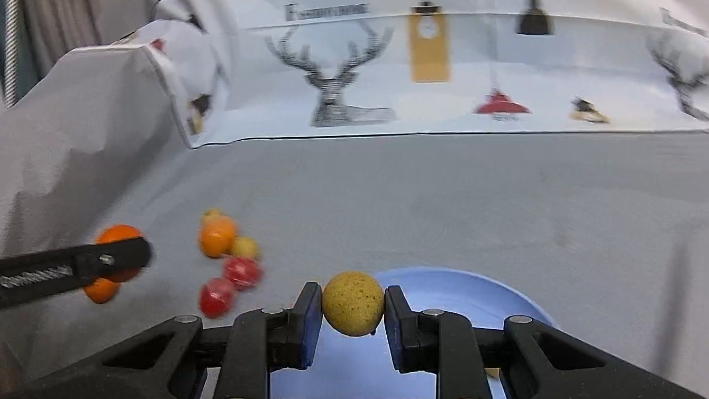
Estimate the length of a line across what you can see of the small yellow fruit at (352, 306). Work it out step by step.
Real size ≈ 2.3 cm
Edges: (352, 271), (352, 336)
Size in pixels = 336 - 271 = 65 px
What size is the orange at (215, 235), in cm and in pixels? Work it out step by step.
Real size ≈ 4.3 cm
Edges: (206, 256), (225, 216)
Size in pixels = √((225 - 206)² + (256 - 216)²) = 44 px
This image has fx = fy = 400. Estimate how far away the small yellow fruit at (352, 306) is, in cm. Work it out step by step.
Distance from the camera = focal length × real size / size in pixels = 400 × 2.3 / 65 = 14.2 cm
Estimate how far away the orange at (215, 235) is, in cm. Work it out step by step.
Distance from the camera = focal length × real size / size in pixels = 400 × 4.3 / 44 = 39.1 cm
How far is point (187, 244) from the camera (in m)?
0.387
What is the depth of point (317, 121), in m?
0.576
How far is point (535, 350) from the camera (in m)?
0.074
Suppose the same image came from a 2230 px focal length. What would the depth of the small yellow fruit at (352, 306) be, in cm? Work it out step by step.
Distance from the camera = focal length × real size / size in pixels = 2230 × 2.3 / 65 = 78.9 cm
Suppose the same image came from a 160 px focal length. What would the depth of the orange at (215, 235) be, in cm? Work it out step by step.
Distance from the camera = focal length × real size / size in pixels = 160 × 4.3 / 44 = 15.6 cm
